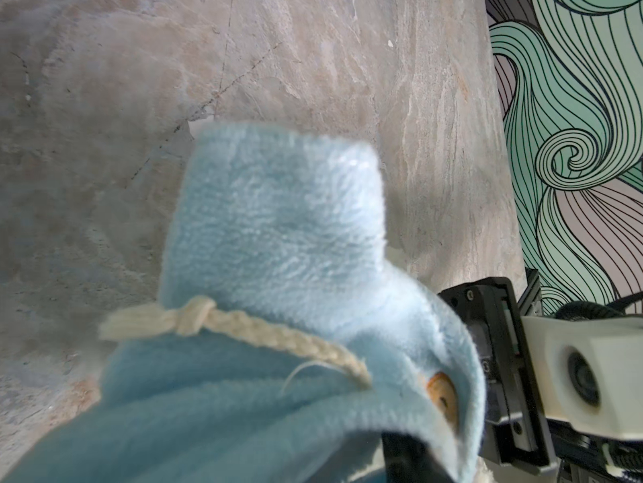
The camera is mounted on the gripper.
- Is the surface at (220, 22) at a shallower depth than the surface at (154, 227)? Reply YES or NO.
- NO
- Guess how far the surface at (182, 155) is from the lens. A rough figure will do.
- around 7 in
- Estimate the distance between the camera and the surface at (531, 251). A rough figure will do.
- around 24 in
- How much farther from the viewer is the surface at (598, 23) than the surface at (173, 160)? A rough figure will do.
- around 10 in
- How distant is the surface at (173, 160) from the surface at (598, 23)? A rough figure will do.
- around 27 in
